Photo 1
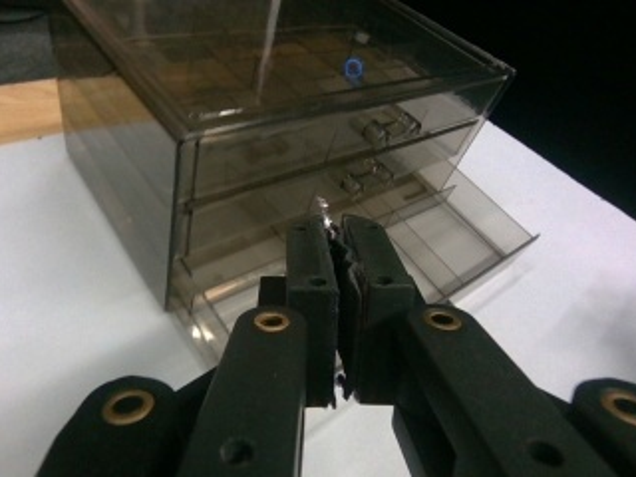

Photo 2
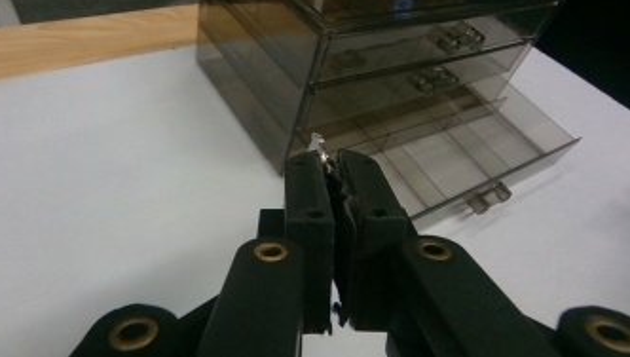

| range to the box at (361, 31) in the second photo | 213 millimetres |
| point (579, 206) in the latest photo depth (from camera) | 327 millimetres |
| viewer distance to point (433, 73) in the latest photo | 286 millimetres |
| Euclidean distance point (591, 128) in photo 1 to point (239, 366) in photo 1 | 802 millimetres |
